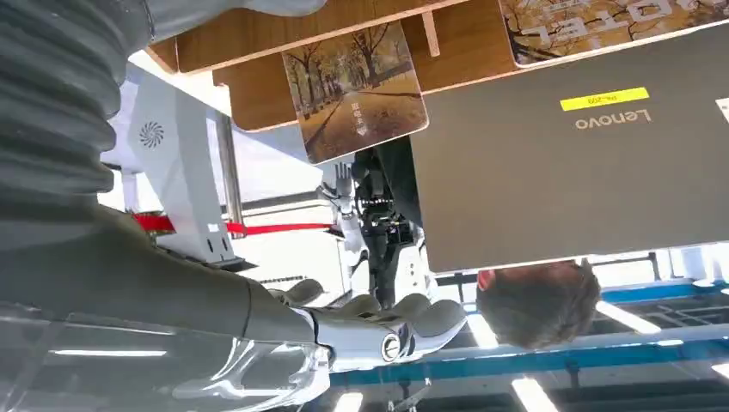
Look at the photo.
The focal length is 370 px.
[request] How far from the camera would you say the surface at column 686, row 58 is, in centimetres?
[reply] 32.4 cm, roughly.
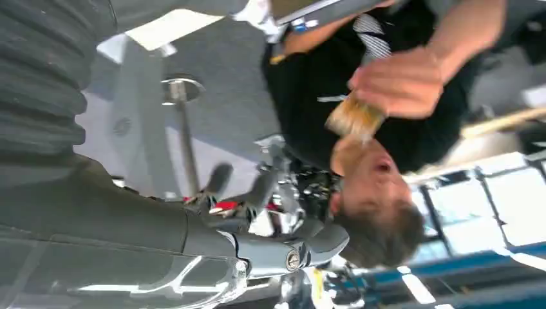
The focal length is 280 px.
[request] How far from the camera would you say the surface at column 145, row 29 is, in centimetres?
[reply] 45.7 cm, roughly.
